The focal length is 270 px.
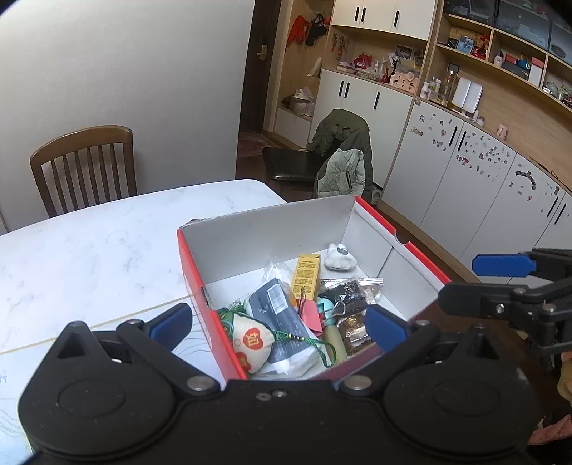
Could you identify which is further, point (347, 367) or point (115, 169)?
point (115, 169)

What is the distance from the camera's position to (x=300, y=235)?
40.8cm

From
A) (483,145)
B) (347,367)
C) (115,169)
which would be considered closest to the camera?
(347,367)

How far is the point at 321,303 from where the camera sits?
0.334 m

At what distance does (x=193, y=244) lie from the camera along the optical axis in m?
0.313

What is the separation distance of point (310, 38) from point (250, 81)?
84.8 centimetres

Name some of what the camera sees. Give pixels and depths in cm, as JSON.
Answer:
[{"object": "red shoebox", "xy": [194, 282], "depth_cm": 25.6}, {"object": "wooden chair", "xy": [83, 139], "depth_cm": 74.6}, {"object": "yellow carton", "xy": [305, 274], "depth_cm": 35.9}, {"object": "dark packet", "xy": [279, 314], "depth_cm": 28.4}, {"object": "white plush toy", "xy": [339, 257], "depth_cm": 42.2}, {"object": "green jacket", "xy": [343, 153], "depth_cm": 123.8}]

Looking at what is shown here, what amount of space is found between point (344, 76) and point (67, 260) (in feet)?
7.635

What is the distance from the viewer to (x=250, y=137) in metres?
2.922

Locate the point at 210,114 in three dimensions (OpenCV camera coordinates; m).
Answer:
(-0.332, -0.607, 1.117)

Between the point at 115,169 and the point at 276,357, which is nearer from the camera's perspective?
the point at 276,357

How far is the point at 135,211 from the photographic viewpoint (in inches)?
18.42

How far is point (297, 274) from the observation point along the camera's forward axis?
36.1 centimetres

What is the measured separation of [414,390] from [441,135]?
189.3cm

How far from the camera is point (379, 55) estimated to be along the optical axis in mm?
1852

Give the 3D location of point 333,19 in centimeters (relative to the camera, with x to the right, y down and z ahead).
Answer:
(47.1, -201.4, 172.1)

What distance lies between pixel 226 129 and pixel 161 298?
3.596 ft

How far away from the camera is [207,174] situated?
1.319m
